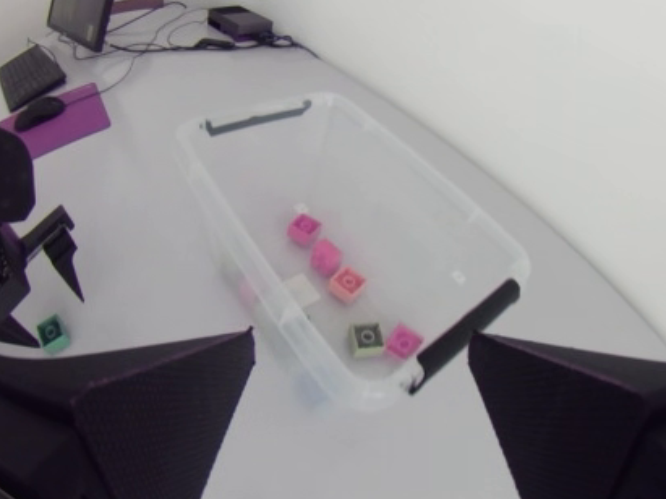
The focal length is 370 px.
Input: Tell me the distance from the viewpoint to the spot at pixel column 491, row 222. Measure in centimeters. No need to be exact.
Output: Approximately 29 cm.
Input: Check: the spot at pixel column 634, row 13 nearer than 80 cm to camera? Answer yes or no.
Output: Yes.
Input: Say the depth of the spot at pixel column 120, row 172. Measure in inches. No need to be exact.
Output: Around 20 in.
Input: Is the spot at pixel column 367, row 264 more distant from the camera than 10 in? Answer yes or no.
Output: Yes.
